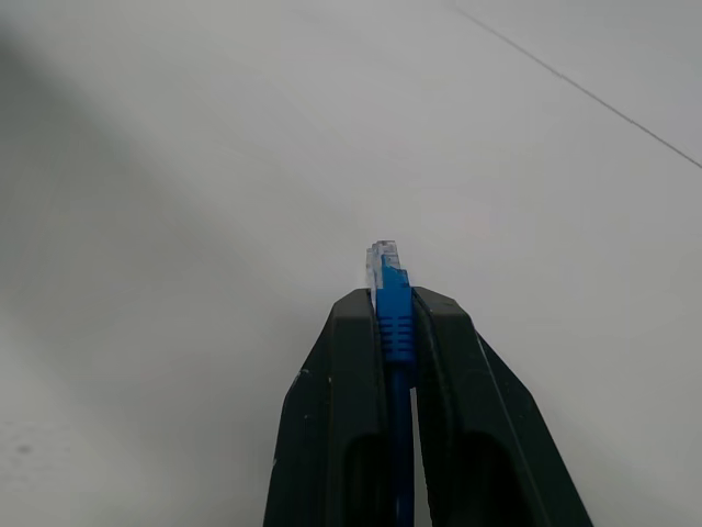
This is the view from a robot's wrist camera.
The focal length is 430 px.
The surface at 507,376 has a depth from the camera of 7 centimeters.
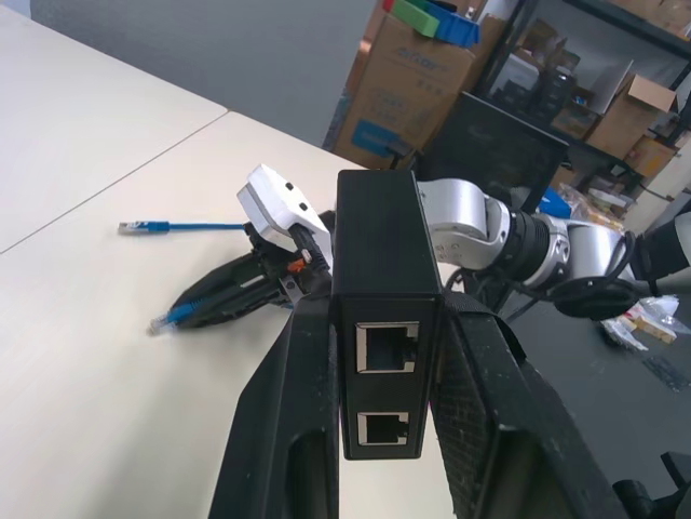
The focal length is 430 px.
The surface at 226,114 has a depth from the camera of 72 centimeters.
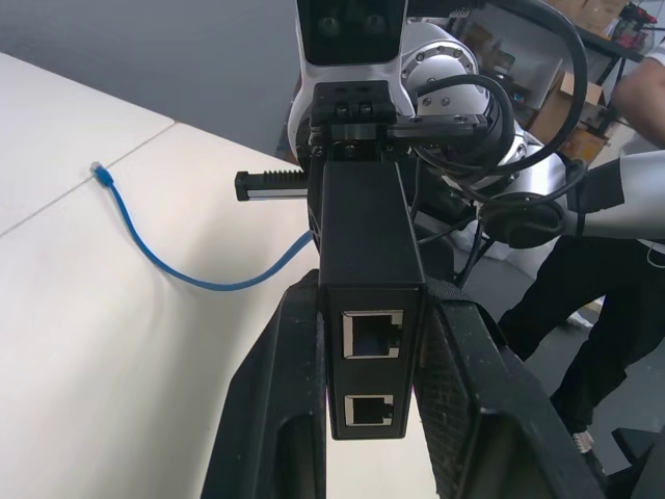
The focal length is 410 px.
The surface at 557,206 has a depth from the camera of 32 centimeters.
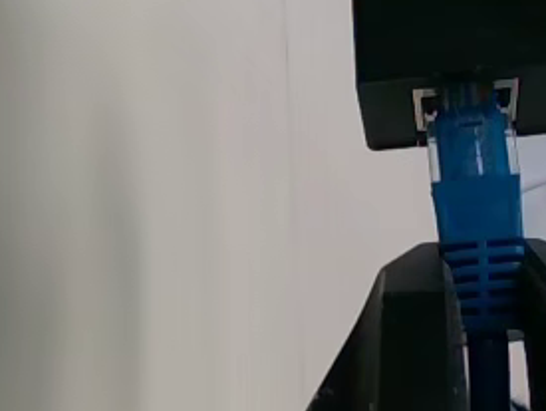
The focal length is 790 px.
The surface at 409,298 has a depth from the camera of 8 centimeters.
